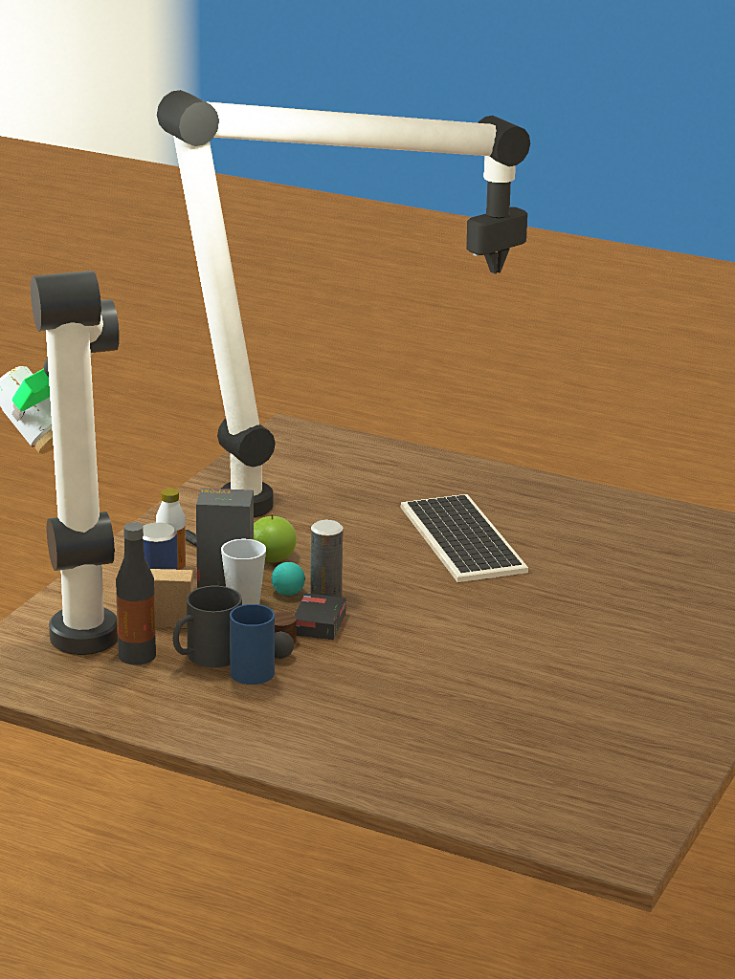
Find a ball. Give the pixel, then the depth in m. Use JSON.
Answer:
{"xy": [282, 644], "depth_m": 3.488}

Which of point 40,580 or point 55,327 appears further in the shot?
point 40,580

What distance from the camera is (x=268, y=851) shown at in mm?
4542

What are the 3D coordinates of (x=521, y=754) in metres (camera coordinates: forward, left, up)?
(3.271, -0.229, -0.395)

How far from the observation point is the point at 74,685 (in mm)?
3426

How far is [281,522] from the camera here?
12.413 feet

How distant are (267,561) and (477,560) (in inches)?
14.25

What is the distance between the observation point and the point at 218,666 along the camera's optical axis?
348.3 cm

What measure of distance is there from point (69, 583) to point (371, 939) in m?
1.186

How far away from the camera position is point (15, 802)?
184.38 inches

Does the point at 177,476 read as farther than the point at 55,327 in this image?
Yes

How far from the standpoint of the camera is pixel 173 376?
6811 mm

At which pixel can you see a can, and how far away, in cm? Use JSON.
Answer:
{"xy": [326, 558], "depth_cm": 364.1}

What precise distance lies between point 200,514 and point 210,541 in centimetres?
5.2

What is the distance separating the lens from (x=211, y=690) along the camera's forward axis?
11.216ft

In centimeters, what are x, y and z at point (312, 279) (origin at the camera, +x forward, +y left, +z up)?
(761.4, 19.1, 72.8)

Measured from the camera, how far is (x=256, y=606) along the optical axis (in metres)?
3.453

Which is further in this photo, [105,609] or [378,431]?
[378,431]

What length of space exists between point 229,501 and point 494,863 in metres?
0.885
